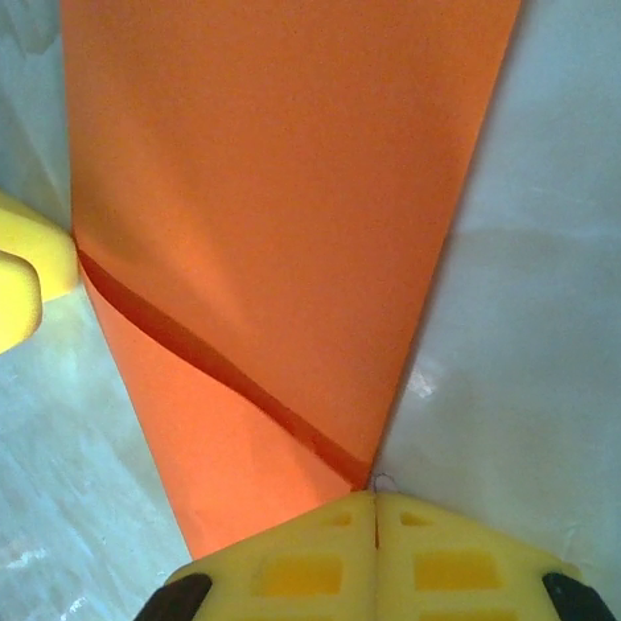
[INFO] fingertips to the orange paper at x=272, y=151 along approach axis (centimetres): 2.1
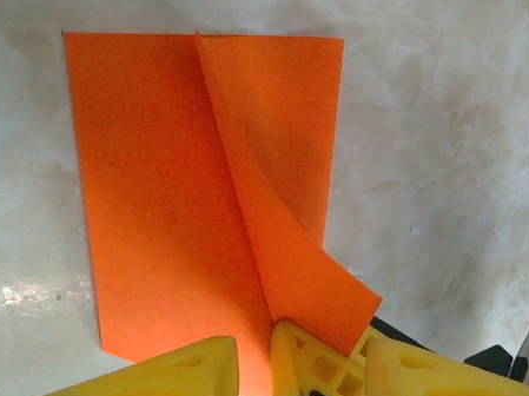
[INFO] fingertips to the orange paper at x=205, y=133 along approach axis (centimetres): 7.9
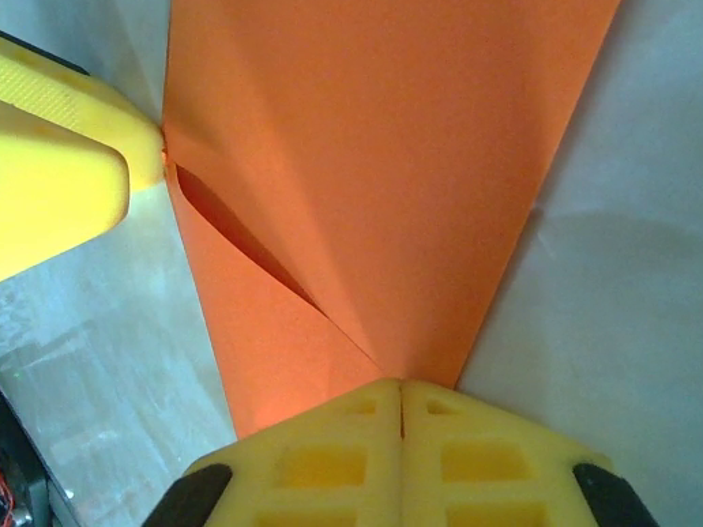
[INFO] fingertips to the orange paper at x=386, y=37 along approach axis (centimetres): 1.6
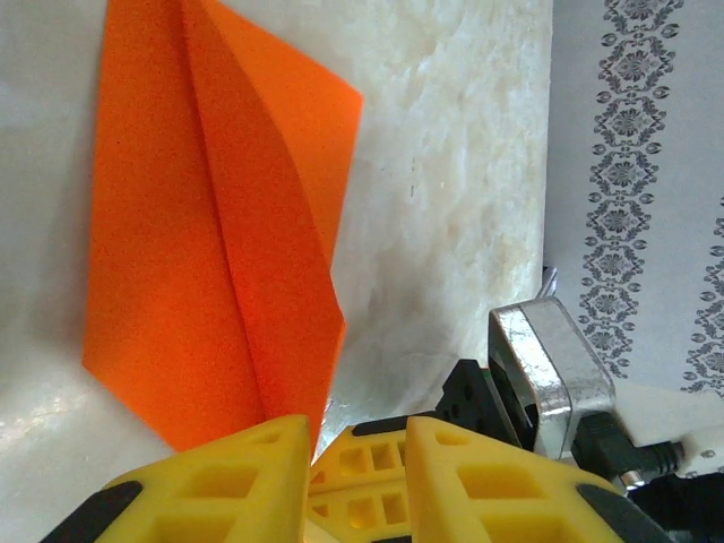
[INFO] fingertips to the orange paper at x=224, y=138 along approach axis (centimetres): 6.5
